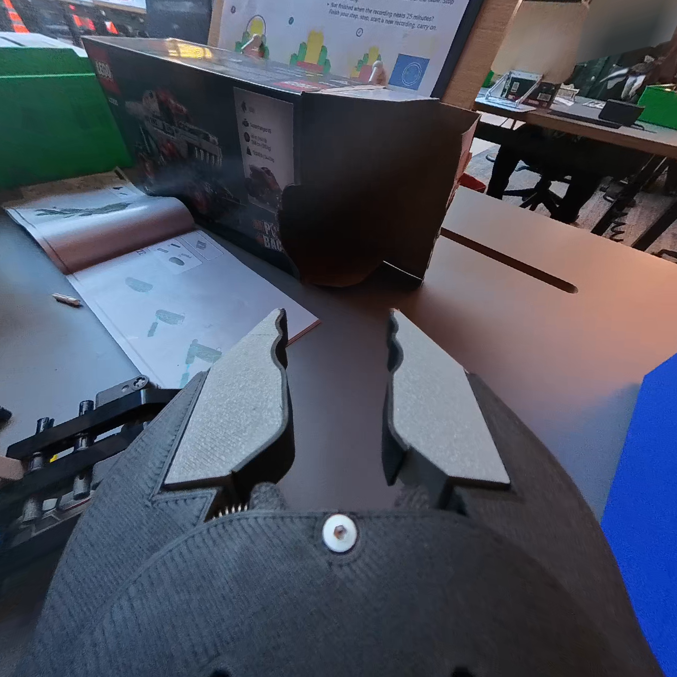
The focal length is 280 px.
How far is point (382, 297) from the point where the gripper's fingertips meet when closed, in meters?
0.128

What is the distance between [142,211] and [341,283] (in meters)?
0.215

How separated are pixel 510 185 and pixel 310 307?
2.850m

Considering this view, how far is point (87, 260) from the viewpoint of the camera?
25.8cm

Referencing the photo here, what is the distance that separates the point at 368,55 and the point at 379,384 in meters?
0.311

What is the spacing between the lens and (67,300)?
23.2 cm

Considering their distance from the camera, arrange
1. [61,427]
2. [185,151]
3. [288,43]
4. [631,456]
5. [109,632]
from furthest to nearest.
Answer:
[288,43] > [185,151] > [631,456] > [61,427] > [109,632]

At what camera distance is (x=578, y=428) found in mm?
198

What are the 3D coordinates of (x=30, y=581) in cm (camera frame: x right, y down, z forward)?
(-13.7, 10.8, 12.6)

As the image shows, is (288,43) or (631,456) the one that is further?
(288,43)

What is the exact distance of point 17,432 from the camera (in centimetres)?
16.6

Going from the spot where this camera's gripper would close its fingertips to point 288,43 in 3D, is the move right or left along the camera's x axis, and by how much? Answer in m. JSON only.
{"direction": "left", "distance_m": 0.053}

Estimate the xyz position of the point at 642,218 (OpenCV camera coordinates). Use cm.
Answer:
(241.5, -95.0, 225.3)

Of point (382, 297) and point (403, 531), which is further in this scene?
point (382, 297)

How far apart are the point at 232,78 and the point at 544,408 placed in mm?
316

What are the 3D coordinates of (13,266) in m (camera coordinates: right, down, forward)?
(-0.295, -0.066, 0.258)

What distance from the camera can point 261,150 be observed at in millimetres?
211

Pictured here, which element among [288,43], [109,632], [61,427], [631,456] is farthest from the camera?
[288,43]

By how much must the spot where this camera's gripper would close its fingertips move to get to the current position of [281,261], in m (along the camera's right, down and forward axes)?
(-0.055, -0.061, 0.125)

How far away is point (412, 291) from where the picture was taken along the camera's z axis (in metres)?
0.282

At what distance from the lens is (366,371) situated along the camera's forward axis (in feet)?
0.703

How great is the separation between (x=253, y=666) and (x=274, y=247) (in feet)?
0.891

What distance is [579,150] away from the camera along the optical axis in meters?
1.171

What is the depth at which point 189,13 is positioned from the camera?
1.179 meters

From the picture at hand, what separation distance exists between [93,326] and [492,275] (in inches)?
14.79

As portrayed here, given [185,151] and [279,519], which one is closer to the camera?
[279,519]

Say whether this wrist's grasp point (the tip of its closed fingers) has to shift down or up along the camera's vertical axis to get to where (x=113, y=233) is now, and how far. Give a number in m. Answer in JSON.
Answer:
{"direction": "up", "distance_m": 0.084}
